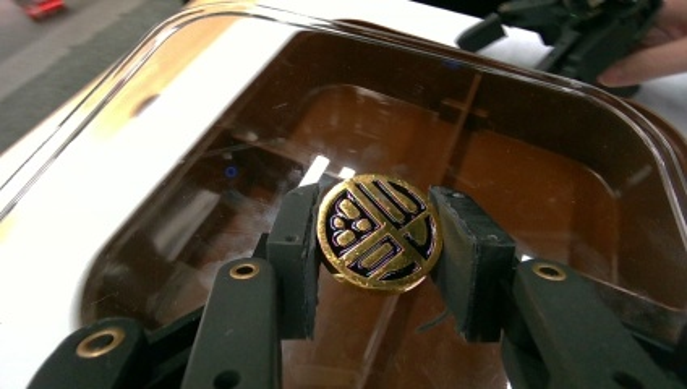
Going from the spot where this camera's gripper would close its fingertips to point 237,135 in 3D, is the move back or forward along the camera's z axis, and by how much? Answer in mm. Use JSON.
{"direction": "forward", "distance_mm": 97}

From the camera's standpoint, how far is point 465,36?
317 mm

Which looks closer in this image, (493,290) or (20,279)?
(493,290)

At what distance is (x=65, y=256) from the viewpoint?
221 millimetres

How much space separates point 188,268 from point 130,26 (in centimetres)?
134.3

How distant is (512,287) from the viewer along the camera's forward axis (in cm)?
7.2

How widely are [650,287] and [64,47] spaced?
1533 millimetres

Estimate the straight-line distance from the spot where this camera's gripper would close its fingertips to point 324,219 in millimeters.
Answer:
27

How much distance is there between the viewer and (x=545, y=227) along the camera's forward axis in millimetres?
235

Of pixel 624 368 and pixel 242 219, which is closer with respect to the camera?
pixel 624 368

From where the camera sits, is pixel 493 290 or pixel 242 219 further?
pixel 242 219

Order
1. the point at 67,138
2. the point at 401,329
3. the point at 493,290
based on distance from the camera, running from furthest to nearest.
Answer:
the point at 67,138 → the point at 401,329 → the point at 493,290

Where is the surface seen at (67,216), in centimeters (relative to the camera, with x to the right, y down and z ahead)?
(-18.8, 1.5, 23.7)

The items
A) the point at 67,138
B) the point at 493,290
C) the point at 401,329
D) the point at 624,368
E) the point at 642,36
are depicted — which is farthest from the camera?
the point at 67,138

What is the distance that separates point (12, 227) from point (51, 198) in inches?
1.08

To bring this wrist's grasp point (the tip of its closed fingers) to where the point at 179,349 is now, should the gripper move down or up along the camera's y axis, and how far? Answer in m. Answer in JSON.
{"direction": "down", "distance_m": 0.022}

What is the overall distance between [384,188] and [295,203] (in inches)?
0.93

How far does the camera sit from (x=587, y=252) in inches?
8.89

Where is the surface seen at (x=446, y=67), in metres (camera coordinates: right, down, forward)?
(0.073, -0.091, 0.249)

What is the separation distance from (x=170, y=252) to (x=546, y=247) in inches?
9.10

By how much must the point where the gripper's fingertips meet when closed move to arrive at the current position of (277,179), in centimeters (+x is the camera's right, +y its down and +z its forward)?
(-5.2, -1.8, 11.5)

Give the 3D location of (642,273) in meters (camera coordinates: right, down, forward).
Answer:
(0.167, 0.044, 0.195)

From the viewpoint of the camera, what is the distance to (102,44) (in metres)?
1.159

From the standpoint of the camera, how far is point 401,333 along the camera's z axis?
0.653 ft

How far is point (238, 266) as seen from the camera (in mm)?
71

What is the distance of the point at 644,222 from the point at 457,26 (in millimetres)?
246

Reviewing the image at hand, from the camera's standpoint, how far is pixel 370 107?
28.6cm
